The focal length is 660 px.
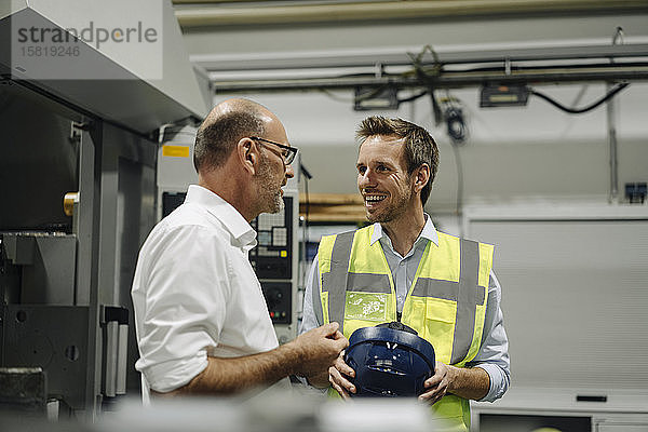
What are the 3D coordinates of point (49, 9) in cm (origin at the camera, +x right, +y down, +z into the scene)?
(-73, -55, 175)

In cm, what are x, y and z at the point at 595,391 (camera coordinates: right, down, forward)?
(133, 86, 324)

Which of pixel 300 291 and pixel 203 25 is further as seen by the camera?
pixel 203 25

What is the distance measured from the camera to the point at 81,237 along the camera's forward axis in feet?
8.00

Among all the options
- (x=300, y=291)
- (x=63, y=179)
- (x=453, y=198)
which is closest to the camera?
(x=63, y=179)

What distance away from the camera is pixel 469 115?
409 centimetres

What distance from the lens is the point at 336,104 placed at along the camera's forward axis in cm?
425

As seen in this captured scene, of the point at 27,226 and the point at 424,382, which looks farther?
the point at 27,226

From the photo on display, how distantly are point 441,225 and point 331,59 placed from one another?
3.91ft

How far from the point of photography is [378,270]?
1967 millimetres

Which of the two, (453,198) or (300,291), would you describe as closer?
(300,291)

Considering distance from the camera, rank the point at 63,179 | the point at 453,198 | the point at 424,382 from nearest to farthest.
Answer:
1. the point at 424,382
2. the point at 63,179
3. the point at 453,198

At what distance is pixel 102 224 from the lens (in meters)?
2.47

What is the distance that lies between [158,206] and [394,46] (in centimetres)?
209

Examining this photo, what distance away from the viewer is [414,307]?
1897 mm

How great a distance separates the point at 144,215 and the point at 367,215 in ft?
4.09

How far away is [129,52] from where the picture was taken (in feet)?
6.97

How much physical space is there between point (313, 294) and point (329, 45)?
2584mm

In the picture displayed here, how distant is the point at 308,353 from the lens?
4.45 feet

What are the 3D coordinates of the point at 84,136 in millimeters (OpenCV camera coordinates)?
(-893, -296, 2471)

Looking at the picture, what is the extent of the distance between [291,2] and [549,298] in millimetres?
2351

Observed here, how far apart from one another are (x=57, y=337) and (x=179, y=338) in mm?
1353

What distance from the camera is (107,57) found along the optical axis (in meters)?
1.98
